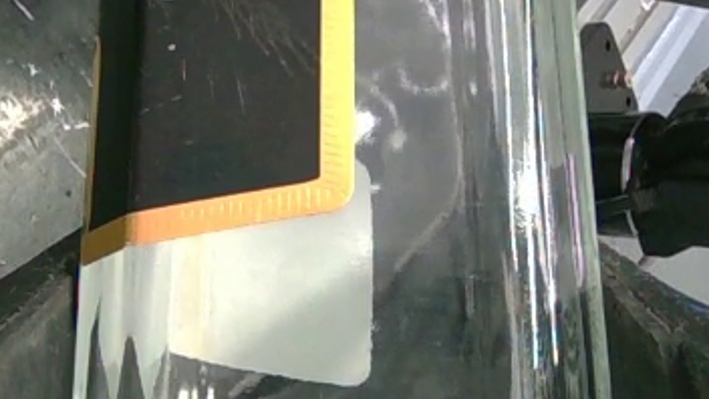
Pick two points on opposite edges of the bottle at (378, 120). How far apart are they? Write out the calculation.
Physical size ≈ 6.0 cm
Endpoints: (93, 120), (583, 120)
Apparent size = 583 - 93 = 490 px
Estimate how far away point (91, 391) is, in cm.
9.9
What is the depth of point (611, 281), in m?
0.111
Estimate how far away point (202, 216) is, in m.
0.099
